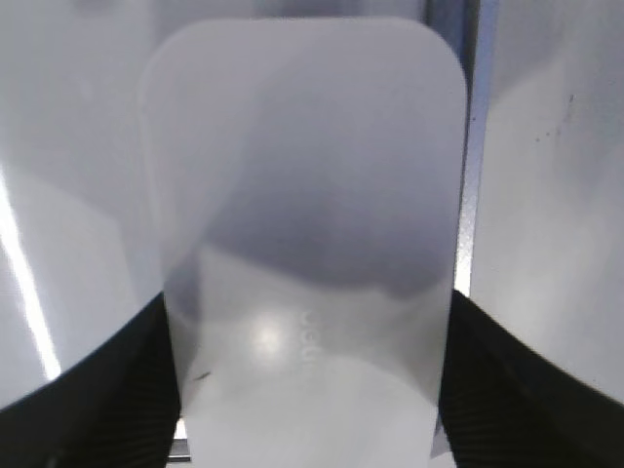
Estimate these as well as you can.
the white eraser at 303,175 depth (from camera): 9 centimetres.
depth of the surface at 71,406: 7 centimetres.
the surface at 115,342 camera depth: 9 centimetres.
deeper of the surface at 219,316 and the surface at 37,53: The surface at 37,53.
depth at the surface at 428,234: 10 centimetres.
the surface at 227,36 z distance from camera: 9 centimetres.
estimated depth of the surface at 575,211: 17 centimetres.
